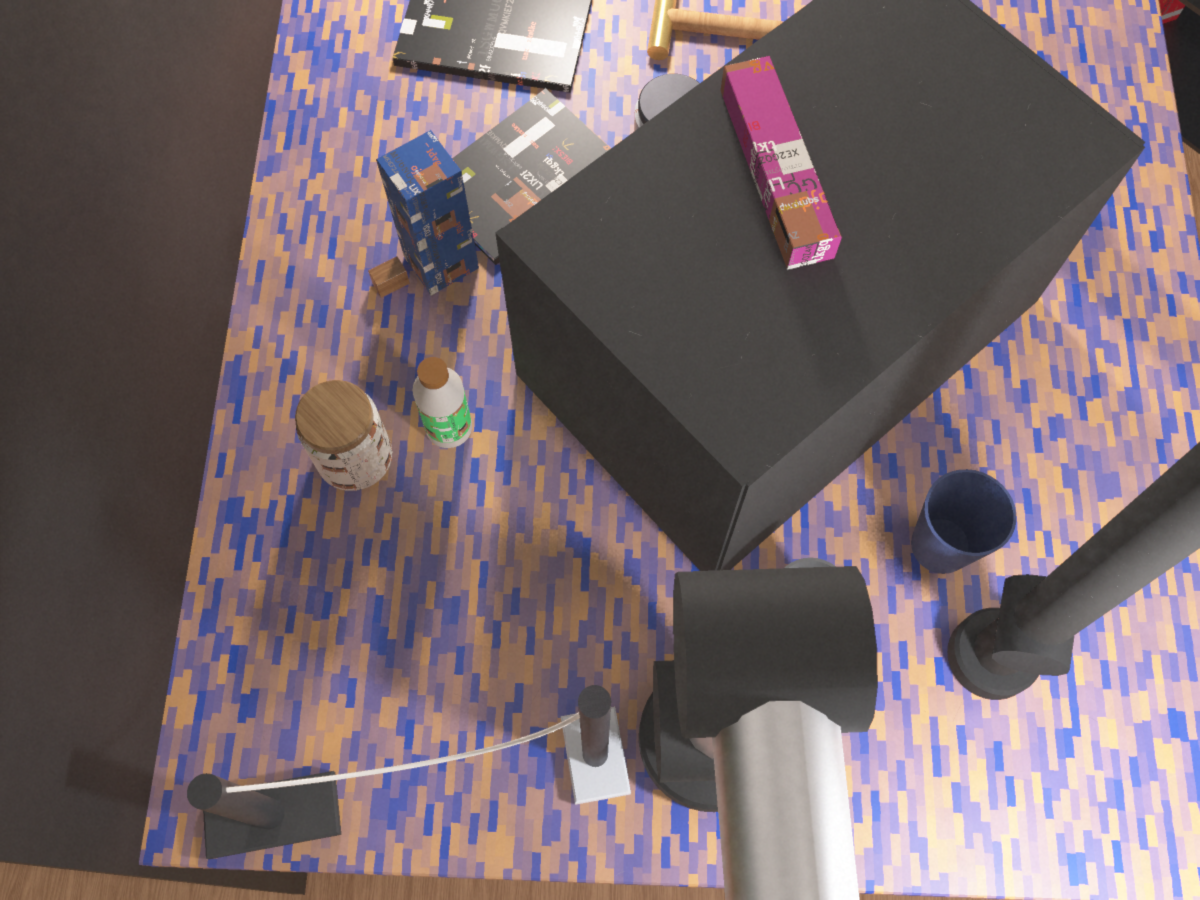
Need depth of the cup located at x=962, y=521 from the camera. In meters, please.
1.28 m
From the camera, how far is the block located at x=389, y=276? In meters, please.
1.37 m
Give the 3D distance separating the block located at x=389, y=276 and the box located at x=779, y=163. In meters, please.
0.50 m
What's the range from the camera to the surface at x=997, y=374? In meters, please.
1.36 m
